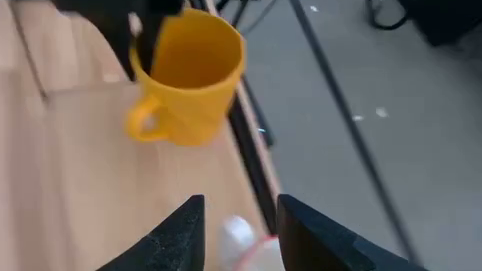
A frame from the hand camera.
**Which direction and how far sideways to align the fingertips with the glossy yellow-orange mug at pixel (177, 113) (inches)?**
1.6 in to the left

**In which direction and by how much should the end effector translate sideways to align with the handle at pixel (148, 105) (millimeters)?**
61 mm to the left

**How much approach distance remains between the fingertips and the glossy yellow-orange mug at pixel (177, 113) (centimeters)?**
15.3 cm

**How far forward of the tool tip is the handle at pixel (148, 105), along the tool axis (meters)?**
0.147 m

